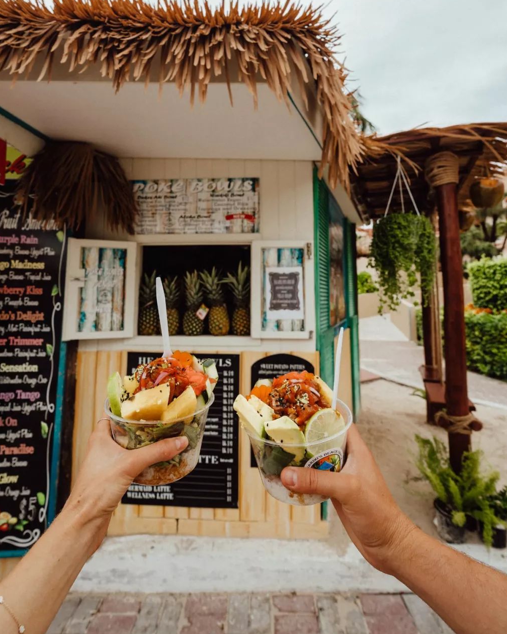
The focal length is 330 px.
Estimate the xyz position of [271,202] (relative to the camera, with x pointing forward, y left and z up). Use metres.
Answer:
(2.76, -0.15, 0.97)

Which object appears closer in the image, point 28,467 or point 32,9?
point 32,9

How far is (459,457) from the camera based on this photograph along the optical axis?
302cm

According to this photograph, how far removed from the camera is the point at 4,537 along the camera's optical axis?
7.93 feet

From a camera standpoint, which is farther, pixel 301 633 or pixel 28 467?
pixel 28 467

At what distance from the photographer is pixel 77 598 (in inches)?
90.4

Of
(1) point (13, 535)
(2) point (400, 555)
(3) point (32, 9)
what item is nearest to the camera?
(2) point (400, 555)

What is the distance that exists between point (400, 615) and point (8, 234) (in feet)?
12.8

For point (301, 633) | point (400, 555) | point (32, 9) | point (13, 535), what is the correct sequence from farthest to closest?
1. point (13, 535)
2. point (301, 633)
3. point (32, 9)
4. point (400, 555)

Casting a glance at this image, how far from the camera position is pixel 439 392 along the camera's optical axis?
16.4 feet

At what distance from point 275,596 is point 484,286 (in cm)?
1095

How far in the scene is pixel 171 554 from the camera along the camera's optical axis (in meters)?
2.58

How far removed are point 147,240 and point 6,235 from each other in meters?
1.05

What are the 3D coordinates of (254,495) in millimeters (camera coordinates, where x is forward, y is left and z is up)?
(2684, -7, -1475)

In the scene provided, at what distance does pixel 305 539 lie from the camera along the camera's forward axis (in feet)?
8.82

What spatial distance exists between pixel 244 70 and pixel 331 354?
2474 mm

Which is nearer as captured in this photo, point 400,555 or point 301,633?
point 400,555

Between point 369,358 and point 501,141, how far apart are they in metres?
8.44

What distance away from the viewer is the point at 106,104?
200 cm

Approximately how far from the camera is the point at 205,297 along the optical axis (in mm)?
2907

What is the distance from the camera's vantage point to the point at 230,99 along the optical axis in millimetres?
1828

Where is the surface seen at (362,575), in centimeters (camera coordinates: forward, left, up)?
(245, -81, -193)

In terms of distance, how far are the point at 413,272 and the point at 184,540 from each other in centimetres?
324
